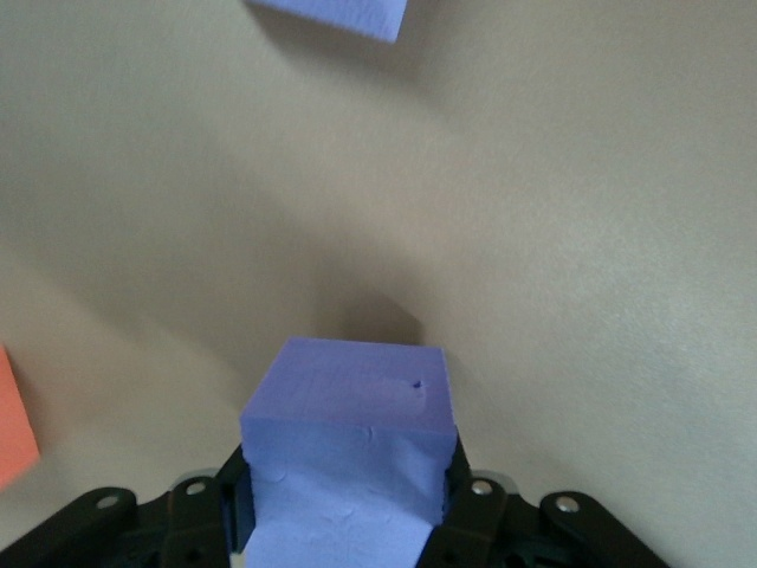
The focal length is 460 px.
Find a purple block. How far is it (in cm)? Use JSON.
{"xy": [350, 432], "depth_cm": 11.9}
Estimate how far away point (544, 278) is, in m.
0.178
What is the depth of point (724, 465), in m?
0.192
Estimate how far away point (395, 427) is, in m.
0.119
